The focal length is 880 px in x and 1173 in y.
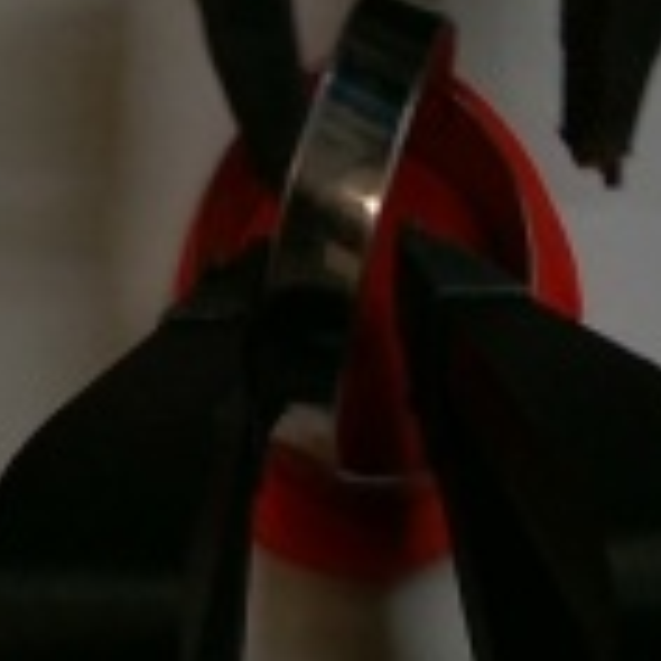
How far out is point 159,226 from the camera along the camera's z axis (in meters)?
0.19

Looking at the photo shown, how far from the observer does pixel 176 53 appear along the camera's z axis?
7.90 inches

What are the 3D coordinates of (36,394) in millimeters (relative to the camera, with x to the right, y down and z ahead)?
(-61, 10, 182)

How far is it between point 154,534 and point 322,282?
44 millimetres

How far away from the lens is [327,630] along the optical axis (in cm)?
17.2

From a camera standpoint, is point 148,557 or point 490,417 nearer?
point 148,557

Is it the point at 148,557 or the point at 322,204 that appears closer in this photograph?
the point at 148,557

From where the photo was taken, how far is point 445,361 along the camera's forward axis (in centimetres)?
12.1

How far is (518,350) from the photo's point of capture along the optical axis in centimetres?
10.5

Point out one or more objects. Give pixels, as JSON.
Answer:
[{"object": "cutter", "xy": [372, 109]}]

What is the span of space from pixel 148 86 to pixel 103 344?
4.7 centimetres

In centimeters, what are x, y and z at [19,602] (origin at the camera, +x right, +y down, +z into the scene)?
(-2.5, 1.6, 7.2)

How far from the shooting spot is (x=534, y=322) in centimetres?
11.1

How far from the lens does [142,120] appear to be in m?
0.20

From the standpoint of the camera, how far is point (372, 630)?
0.17m

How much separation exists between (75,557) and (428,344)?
2.57 inches

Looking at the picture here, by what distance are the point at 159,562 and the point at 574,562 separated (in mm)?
37
